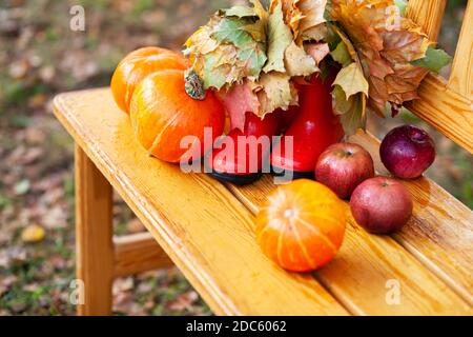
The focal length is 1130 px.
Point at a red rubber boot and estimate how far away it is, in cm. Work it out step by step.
Location: (308, 133)
Endpoints: (286, 176), (329, 79)
Apparent size = √((329 − 286)² + (176 − 79)²) = 106 px
Physical size ≈ 13.7 cm
Distance = focal length × physical size / apparent size = 1130 × 13.7 / 106 = 146.0 cm
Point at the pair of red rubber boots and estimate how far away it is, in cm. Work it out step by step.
Location: (283, 149)
Endpoints: (211, 175), (332, 112)
Apparent size = √((332 − 211)² + (175 − 112)²) = 136 px
Physical size ≈ 17.6 cm
Distance = focal length × physical size / apparent size = 1130 × 17.6 / 136 = 146.2 cm
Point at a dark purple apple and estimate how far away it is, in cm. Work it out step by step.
Location: (382, 204)
Endpoints: (350, 201), (411, 209)
Apparent size = √((411 − 350)² + (209 − 201)²) = 62 px
Physical size ≈ 7.4 cm
Distance = focal length × physical size / apparent size = 1130 × 7.4 / 62 = 134.9 cm
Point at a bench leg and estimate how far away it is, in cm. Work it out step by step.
Location: (93, 236)
Endpoints: (78, 145), (97, 314)
Apparent size = √((97 − 78)² + (314 − 145)²) = 170 px
Physical size ≈ 26.6 cm
Distance = focal length × physical size / apparent size = 1130 × 26.6 / 170 = 176.8 cm
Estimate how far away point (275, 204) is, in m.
1.298
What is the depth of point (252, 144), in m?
1.453
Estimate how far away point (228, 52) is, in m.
1.388
